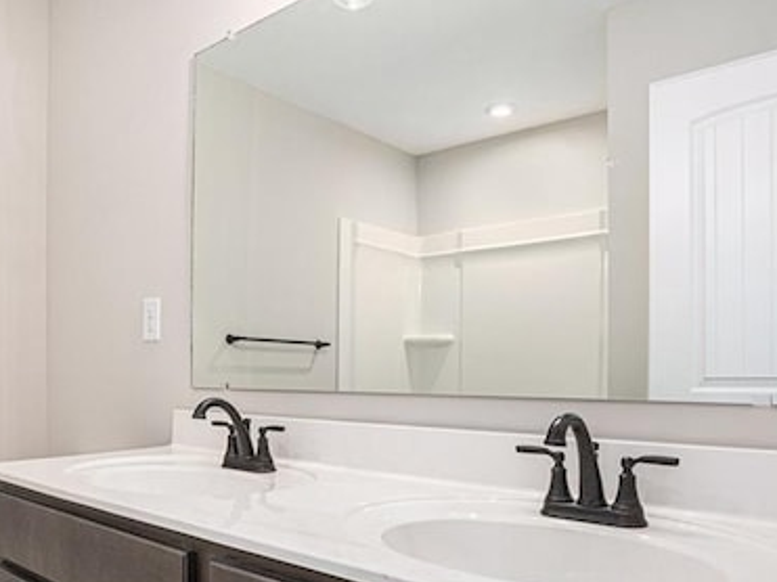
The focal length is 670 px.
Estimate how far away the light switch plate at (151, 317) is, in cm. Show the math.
Edges: (151, 297), (151, 342)
True size ≈ 13.6 cm
Apparent size = 342 - 297 = 45 px
Distance from the camera = focal length · true size / apparent size = 670 · 13.6 / 45 = 202.5 cm
